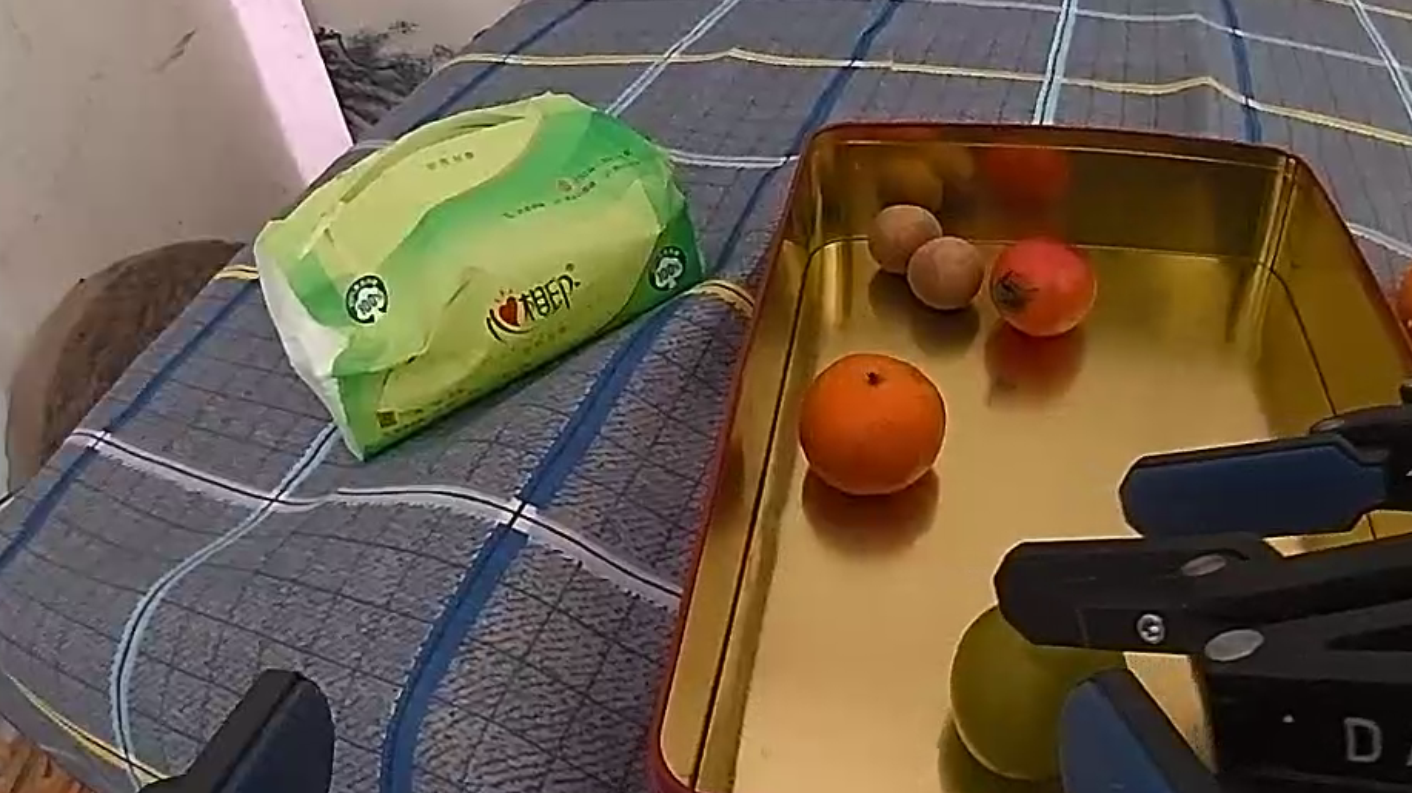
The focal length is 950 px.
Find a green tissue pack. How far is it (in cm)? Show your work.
Position in the image: (493, 240)
Edges: (286, 347), (661, 153)
Size in the image = sqrt((661 - 286)^2 + (347 - 153)^2) = 422 px
True size: about 13.7 cm
Distance from the camera = focal length * true size / size in the image = 950 * 13.7 / 422 = 30.8 cm
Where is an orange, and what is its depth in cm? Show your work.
Position in the image: (870, 421)
Edges: (799, 424), (944, 424)
Size in the image = 944 - 799 = 145 px
True size: about 3.7 cm
Distance from the camera = focal length * true size / size in the image = 950 * 3.7 / 145 = 24.2 cm
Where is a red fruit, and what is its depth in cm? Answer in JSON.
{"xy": [1041, 282], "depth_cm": 27.1}
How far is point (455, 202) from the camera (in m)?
0.285
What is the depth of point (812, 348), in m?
0.298
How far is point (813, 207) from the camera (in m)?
0.313
